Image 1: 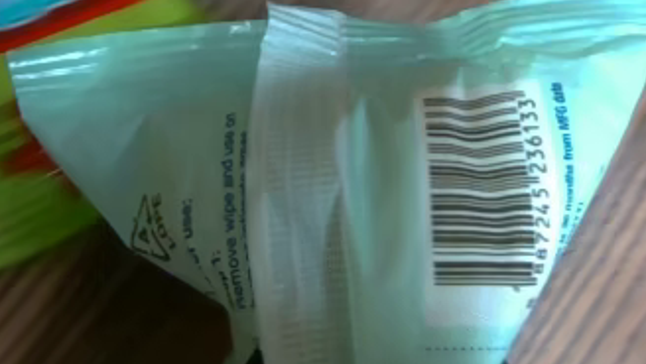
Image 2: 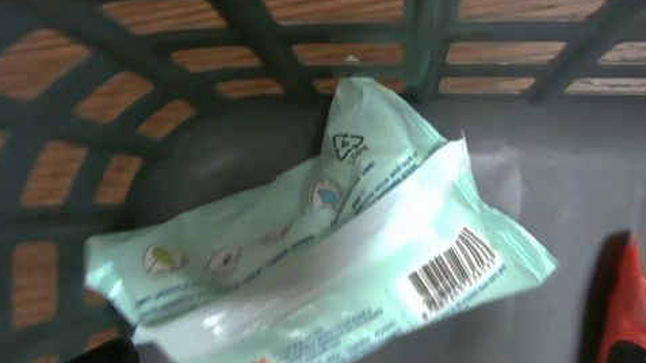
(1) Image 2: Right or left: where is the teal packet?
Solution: Left.
